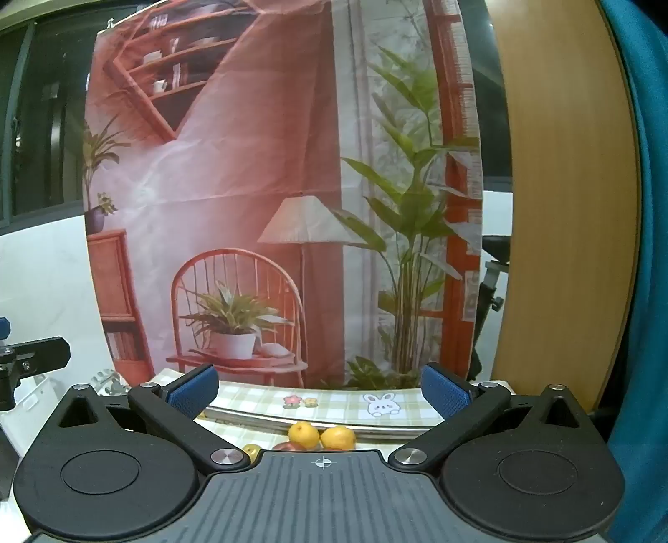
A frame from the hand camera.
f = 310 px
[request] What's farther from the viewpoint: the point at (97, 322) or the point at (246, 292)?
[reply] It would be the point at (97, 322).
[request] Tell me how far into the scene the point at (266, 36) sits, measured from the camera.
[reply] Roughly 0.648 m from the viewpoint.
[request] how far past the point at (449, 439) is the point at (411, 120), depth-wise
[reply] Around 0.645 m deeper.
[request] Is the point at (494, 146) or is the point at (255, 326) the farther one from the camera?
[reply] My answer is the point at (494, 146).
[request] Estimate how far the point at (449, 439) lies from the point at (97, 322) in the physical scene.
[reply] ~1.629 m
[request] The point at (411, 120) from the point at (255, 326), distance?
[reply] Straight line: 0.722 m.
